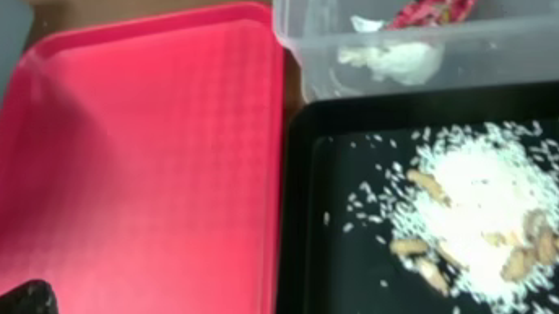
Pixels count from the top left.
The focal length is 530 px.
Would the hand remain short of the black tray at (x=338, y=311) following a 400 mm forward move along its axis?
no
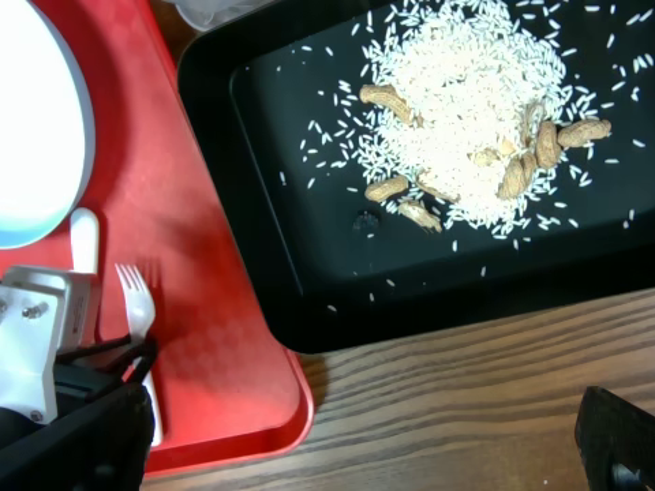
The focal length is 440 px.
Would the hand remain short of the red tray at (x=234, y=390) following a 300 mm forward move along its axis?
no
